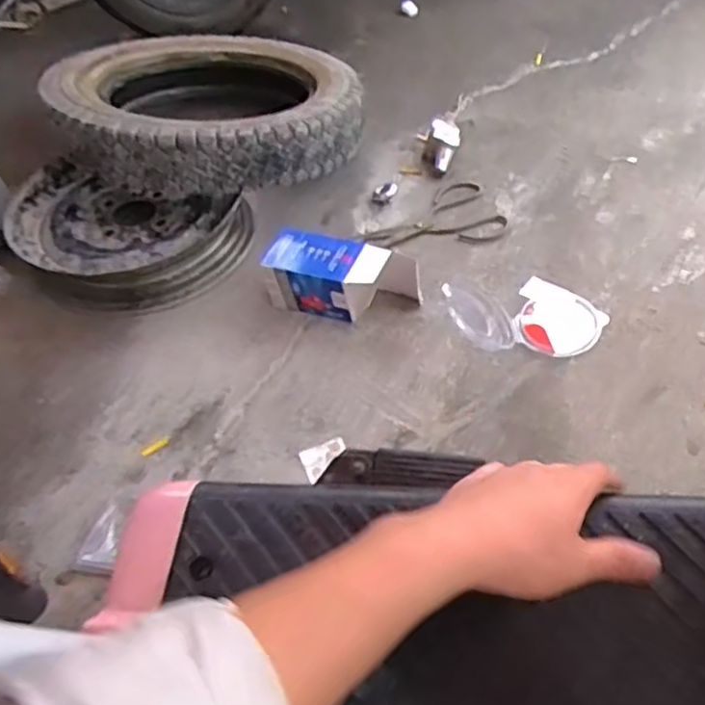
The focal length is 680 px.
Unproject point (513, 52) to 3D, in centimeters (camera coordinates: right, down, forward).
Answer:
(34.3, -60.5, 142.3)

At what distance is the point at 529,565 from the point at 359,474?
206 millimetres

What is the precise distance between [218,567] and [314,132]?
0.77 m

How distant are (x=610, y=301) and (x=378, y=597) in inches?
29.58

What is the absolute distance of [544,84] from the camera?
1.34 m

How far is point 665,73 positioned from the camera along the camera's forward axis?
4.232 ft

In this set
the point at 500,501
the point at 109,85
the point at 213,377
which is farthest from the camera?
the point at 109,85

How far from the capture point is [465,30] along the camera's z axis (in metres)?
1.50

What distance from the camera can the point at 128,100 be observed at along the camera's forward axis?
1239 millimetres

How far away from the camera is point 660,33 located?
1411mm

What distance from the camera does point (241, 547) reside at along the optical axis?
1.434ft

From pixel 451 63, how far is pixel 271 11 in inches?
15.97

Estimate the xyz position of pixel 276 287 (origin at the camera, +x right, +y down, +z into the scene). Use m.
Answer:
(-0.087, -0.080, 0.979)

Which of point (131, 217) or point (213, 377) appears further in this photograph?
point (131, 217)

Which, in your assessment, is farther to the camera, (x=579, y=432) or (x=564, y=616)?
(x=579, y=432)

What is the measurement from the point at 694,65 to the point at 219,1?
3.138 feet

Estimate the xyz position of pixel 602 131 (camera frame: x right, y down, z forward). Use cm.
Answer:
(45.8, -39.7, 120.9)

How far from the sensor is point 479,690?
0.36 m

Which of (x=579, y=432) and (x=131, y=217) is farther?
(x=131, y=217)

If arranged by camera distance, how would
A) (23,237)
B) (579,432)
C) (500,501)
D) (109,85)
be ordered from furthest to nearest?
(109,85)
(23,237)
(579,432)
(500,501)

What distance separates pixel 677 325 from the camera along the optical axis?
88.4 cm

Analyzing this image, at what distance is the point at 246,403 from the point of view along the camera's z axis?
35.88 inches

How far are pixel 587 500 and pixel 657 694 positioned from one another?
11.5 cm
